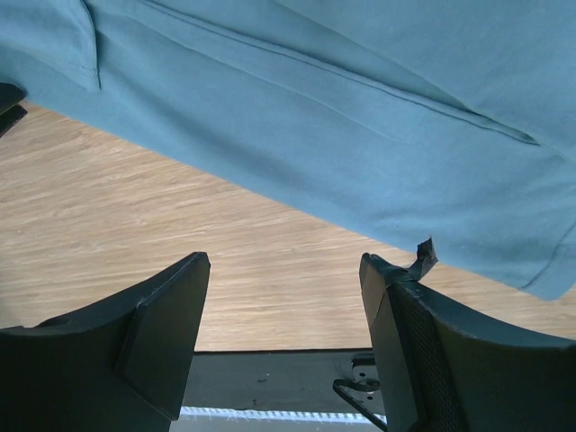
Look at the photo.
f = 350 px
Query: In this photo, does the spot at pixel [400, 83] lie less than 0.54 m from the point the shot was taken from? (Y/N)
Result: Y.
Query: Depth of the spot at pixel [225, 217] from the viewer (m)? Digits only.
Result: 0.322
Query: Which is nearest the camera out of the spot at pixel [139, 138] and the spot at pixel [67, 301]?
Result: spot at pixel [139, 138]
